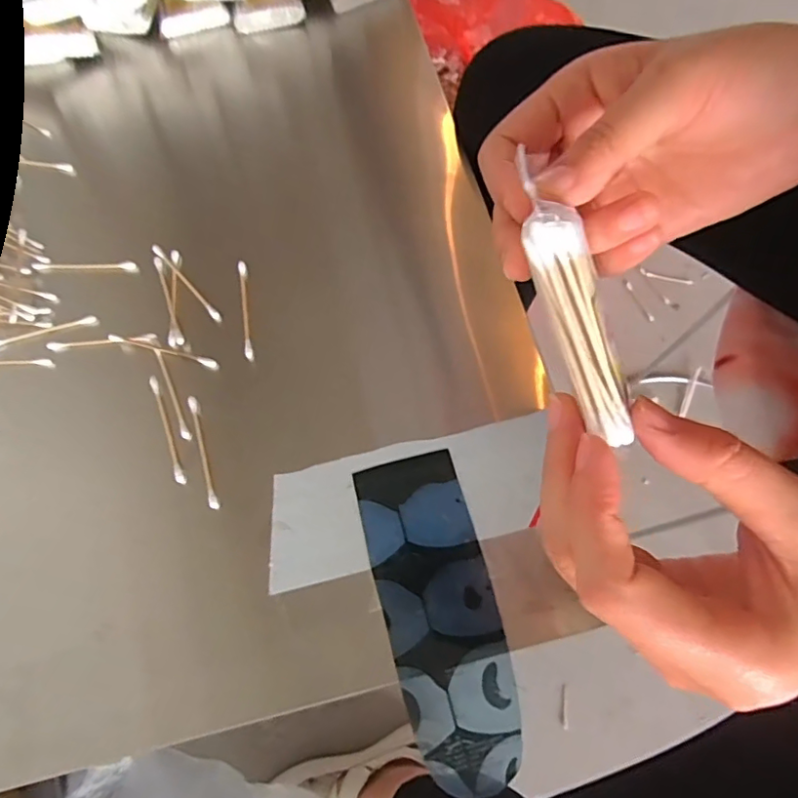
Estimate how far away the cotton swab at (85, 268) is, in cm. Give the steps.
Endpoints: (33, 267), (138, 267)
Physical span ≈ 7.3 cm
Span in pixels = 138 − 33 = 105 px
Focal length ≈ 540 px
Distance from the camera = focal length × physical span / span in pixels = 540 × 7.3 / 105 = 37.5 cm
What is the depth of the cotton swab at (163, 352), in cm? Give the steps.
Endpoints: (108, 335), (219, 368)
Physical span ≈ 7.5 cm
Span in pixels = √((219 − 108)² + (368 − 335)²) = 116 px
Distance from the camera = focal length × physical span / span in pixels = 540 × 7.5 / 116 = 34.9 cm
